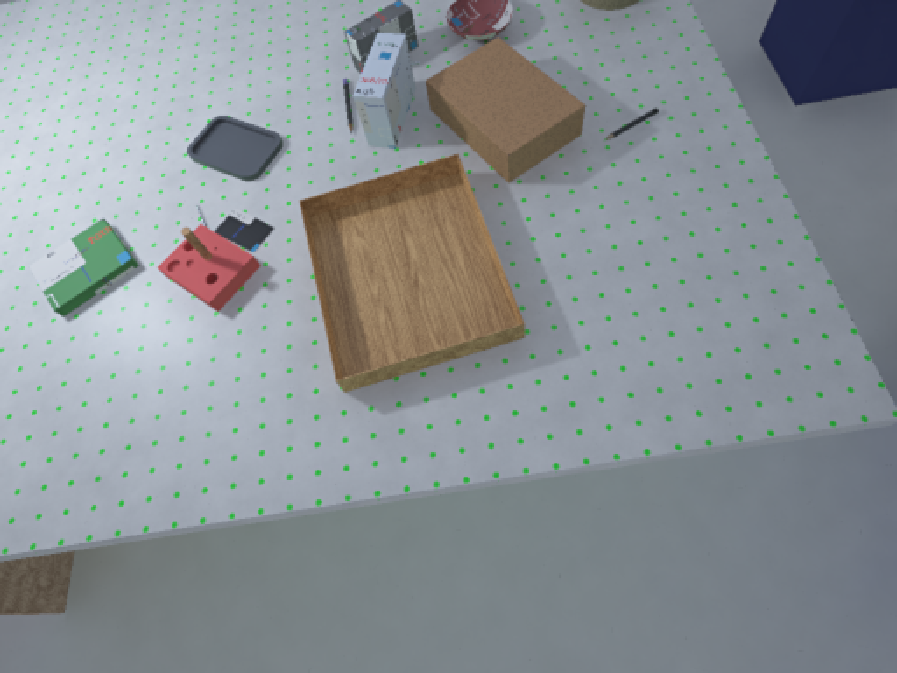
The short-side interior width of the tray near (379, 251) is 24.9 centimeters.
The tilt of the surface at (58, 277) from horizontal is 0 deg.
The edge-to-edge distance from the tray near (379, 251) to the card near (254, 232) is 5.5 centimeters.
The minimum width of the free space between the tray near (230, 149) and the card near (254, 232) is 5.6 centimeters.
